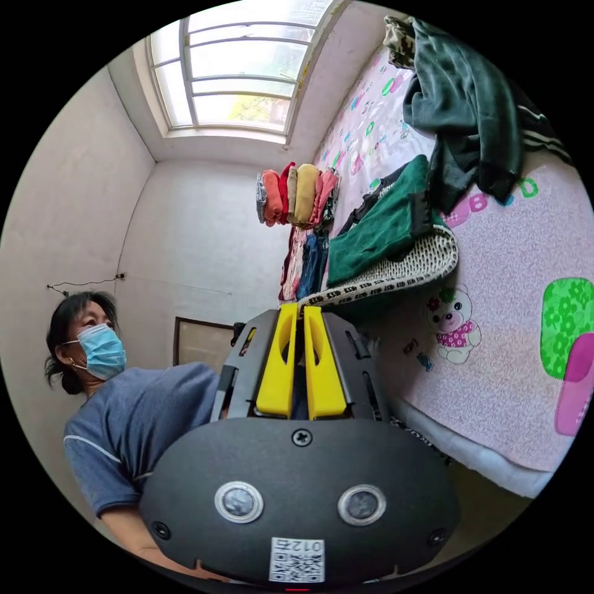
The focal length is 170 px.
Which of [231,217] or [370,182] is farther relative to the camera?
[231,217]

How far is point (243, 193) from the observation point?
2.699 metres

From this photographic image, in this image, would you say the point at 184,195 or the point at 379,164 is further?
the point at 184,195

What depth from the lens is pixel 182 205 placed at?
96.12 inches

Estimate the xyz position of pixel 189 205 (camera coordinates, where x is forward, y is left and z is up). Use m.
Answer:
(2.466, 1.976, 1.753)

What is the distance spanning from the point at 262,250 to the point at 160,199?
238.2 centimetres

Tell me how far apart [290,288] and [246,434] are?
6.544ft

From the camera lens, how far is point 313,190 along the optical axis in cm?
108.2

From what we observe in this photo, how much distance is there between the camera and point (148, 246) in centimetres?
232.6

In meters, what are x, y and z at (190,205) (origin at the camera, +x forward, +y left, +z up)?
(2.472, 1.951, 1.751)

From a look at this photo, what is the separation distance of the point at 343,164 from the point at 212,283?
242.7 centimetres

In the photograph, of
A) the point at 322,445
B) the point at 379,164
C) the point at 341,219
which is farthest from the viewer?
the point at 341,219

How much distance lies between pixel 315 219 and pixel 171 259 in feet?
8.573

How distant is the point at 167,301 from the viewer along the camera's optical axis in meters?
2.403

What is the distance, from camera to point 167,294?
240.4cm

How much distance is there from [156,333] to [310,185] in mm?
3112

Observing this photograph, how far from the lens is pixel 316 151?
222.2cm

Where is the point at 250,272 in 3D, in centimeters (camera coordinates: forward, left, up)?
(272.4, 78.5, 49.7)

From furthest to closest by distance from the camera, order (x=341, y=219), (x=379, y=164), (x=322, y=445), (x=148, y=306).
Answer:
(x=148, y=306), (x=341, y=219), (x=379, y=164), (x=322, y=445)

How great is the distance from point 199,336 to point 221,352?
0.456 m

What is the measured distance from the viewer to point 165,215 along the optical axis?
2.378m

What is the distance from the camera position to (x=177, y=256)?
2.444 m

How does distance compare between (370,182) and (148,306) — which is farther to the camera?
(148,306)
